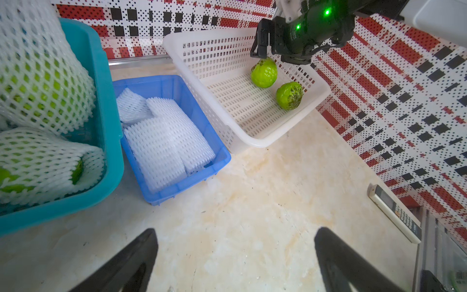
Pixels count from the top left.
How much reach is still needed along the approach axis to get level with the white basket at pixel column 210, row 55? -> Approx. 37.3 centimetres.
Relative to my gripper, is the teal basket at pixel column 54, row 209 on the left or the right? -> Left.
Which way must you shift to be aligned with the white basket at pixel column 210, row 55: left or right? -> Left.
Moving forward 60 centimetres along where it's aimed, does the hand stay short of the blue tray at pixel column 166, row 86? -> No.
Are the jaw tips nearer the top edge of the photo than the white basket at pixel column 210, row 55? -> No.
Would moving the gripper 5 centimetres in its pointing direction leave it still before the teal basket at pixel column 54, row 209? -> No.
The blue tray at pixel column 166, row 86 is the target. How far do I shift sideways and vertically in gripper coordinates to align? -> 13.4 centimetres to the left / 3.8 centimetres up.
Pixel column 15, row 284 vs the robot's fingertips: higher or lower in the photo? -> Lower.
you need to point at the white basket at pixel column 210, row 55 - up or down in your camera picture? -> Up.
